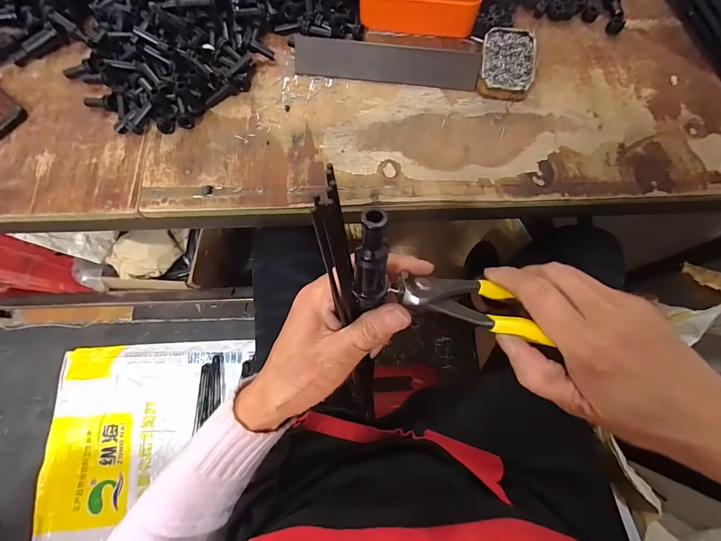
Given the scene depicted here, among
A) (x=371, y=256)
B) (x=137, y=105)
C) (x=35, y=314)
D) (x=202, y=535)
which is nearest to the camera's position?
(x=371, y=256)

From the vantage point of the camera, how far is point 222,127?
403 mm

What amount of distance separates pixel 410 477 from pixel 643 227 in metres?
0.690

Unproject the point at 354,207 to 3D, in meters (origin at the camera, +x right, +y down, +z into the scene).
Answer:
(-0.006, -0.070, 0.384)

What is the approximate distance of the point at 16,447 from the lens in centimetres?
98.1

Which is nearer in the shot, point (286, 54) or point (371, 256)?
point (371, 256)

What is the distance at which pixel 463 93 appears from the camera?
410 mm

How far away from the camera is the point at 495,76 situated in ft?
1.310

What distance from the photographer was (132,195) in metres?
0.379

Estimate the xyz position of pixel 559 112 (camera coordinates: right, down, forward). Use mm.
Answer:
(233, -185, 403)

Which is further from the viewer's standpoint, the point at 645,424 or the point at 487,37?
the point at 487,37

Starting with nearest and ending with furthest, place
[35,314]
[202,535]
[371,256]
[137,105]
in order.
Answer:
1. [371,256]
2. [202,535]
3. [137,105]
4. [35,314]

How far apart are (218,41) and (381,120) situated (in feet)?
0.724

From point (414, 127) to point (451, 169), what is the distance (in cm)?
6.8

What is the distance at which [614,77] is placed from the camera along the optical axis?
40.9cm

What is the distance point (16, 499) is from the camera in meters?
0.951

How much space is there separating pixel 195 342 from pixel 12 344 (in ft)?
1.725

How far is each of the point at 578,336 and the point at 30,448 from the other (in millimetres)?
1411

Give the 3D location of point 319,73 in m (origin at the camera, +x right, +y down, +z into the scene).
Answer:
(-0.050, -0.240, 0.421)

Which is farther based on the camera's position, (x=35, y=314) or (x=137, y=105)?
(x=35, y=314)

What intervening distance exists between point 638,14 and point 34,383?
1575mm

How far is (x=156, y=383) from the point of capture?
1.022 metres

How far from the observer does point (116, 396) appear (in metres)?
1.009
